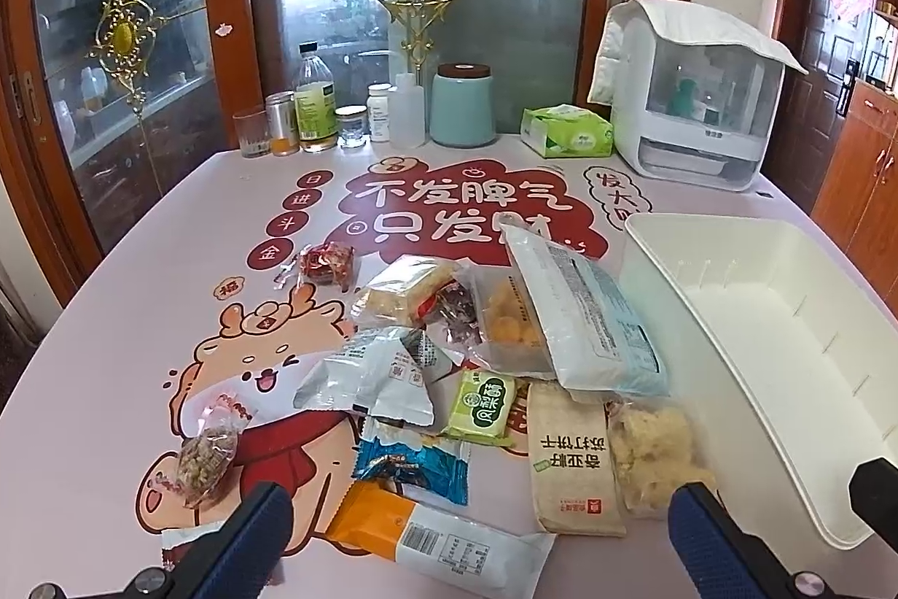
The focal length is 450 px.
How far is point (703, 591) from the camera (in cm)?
8.4
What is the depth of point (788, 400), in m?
0.340
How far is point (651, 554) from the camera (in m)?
0.254
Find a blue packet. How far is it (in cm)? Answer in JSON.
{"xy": [391, 451], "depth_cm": 26.3}
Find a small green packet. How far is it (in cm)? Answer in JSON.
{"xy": [484, 399], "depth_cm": 31.6}
